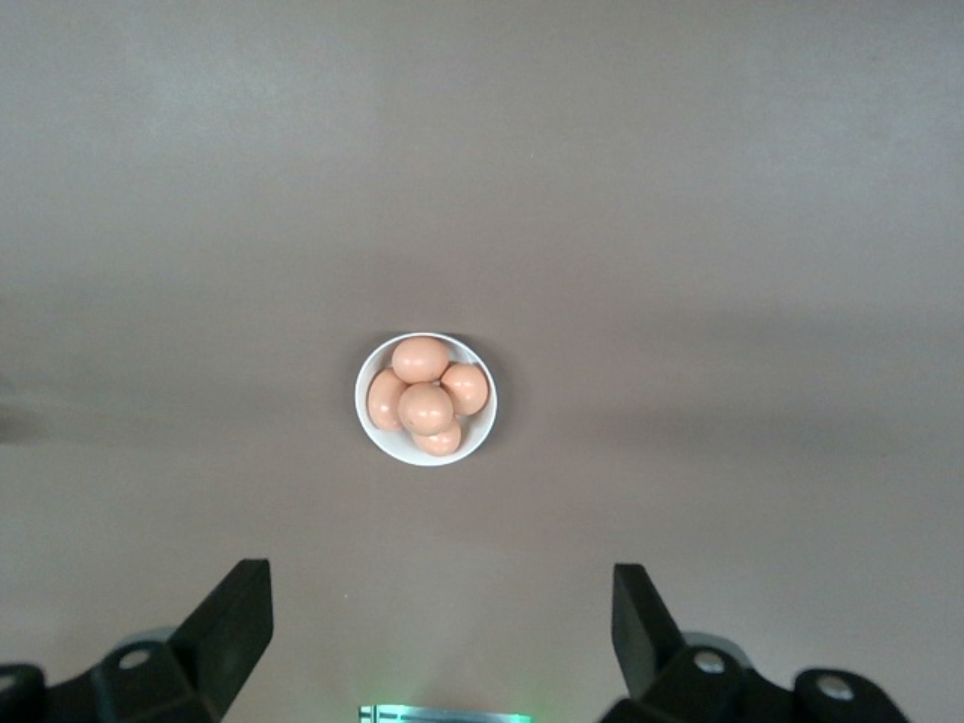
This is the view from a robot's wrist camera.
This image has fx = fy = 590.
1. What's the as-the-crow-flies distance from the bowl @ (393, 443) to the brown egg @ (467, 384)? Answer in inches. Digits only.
3
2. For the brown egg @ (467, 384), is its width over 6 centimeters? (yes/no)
No.
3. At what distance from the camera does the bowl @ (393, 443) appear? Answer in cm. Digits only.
51
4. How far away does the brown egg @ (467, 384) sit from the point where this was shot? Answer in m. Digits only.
0.48
